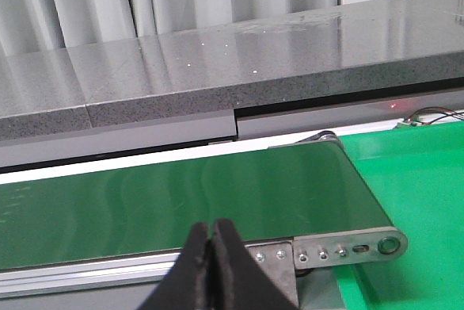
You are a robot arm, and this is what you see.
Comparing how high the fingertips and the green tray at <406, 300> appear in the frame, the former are higher.
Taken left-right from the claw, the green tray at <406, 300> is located 15.1cm to the right.
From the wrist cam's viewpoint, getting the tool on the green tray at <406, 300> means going down.
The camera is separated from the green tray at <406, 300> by 30.8cm.
